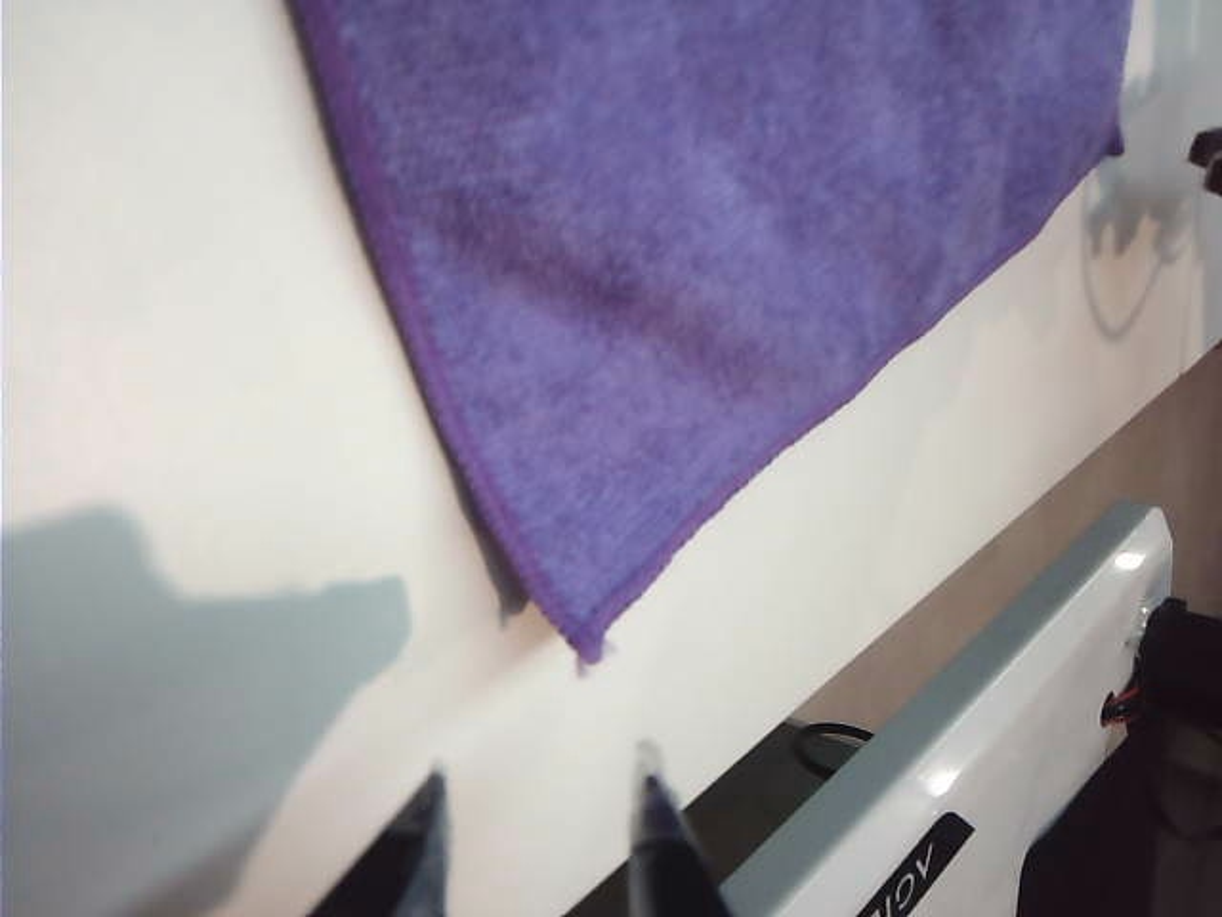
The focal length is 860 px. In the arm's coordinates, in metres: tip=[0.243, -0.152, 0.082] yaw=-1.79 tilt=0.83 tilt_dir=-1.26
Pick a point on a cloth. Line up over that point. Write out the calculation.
Cloth: pixel (659, 224)
Where the gripper would land: (324, 669)
Gap right in the image ≈ 0.058 m
Gap up in the image ≈ 0.072 m
Image right, in the arm's axes = (cos(yaw), sin(yaw)) = (cos(-1.79), sin(-1.79)) = (-0.217, -0.976)
Image up, in the arm's axes = (-sin(yaw), cos(yaw)) = (0.976, -0.217)
Move = gap right × image right + gap up × image up = 0.058 × (-0.217, -0.976) + 0.072 × (0.976, -0.217) = (0.058, -0.072) m
Target = tip + move = (0.243, -0.152) + (0.058, -0.072) = (0.301, -0.224) m
Length of the move = √(0.058² + (-0.072)²) = 0.092 m
Lined up already (within 0.02 m)? 0.092 ≥ 0.02, so no
